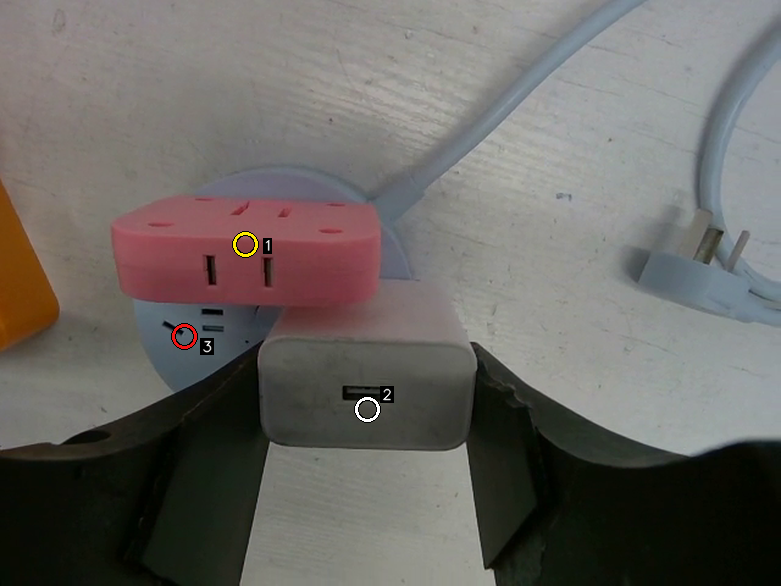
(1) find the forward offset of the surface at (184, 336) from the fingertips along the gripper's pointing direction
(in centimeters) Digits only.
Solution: 1.6
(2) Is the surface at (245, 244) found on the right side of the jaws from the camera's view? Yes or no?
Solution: no
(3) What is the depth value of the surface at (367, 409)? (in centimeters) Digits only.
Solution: 12.1
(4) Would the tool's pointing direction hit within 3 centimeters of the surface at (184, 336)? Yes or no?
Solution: no
